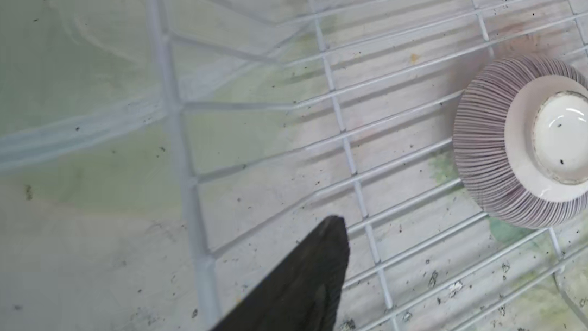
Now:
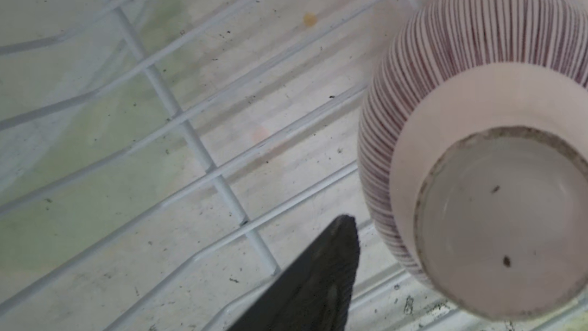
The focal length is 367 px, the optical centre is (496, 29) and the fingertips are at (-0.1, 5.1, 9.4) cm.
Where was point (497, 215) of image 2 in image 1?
[561, 135]
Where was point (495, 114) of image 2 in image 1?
[567, 87]
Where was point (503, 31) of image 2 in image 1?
[556, 66]
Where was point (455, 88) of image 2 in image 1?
[544, 79]
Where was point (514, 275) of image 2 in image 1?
[565, 168]
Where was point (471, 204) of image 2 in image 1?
[549, 130]
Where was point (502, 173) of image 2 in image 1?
[564, 117]
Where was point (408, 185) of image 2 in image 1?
[529, 110]
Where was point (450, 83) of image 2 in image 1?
[540, 78]
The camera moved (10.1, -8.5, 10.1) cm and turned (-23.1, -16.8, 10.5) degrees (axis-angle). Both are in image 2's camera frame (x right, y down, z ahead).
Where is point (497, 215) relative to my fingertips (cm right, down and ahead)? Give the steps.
Same point in image 1: (561, 135)
Lens distortion: small
Without the rotation = (561, 135) rotated by (23.1, 16.8, -10.5) degrees = (685, -38)
Parallax in y = -38 - 215 = -253 px
Pixels from centre = -38 - 29 = -67 px
Depth = (focal length * move down - pixels from centre * move ahead) / parallax = (367 * (-8.5) - (-67) * 10.1) / (-253) = (-3119.5 - (-676.7)) / (-253) = -2442.8 / (-253) = 9.7 cm
Right of the camera: about 0.0 cm
Down from the camera: about 4.6 cm
From the fingertips = (right, down, depth) - fingertips = (0.0, 4.6, 9.7) - (-0.1, 5.1, 9.4) = (0.1, -0.5, 0.3) cm
Between the fingers? yes
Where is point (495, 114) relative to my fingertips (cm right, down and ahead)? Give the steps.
Same point in image 1: (567, 87)
Lens distortion: small
Without the rotation = (567, 87) rotated by (23.1, 16.8, -10.5) degrees = (690, -93)
Parallax in y = -93 - 114 = -207 px
Pixels from centre = -93 - 29 = -122 px
Depth = (focal length * move down - pixels from centre * move ahead) / parallax = (367 * (-8.5) - (-122) * 10.1) / (-207) = (-3119.5 - (-1232.2)) / (-207) = -1887.3 / (-207) = 9.1 cm
Right of the camera = (x - centre x) * depth / focal length = (495 - 496) * 9.1 / 367 = 0.0 cm
Down from the camera = (y - centre y) * depth / focal length = (114 - 29) * 9.1 / 367 = 2.1 cm
From the fingertips = (right, down, depth) - fingertips = (0.0, 2.1, 9.1) - (-0.1, 5.1, 9.4) = (0.1, -3.0, -0.3) cm
Between the fingers? no
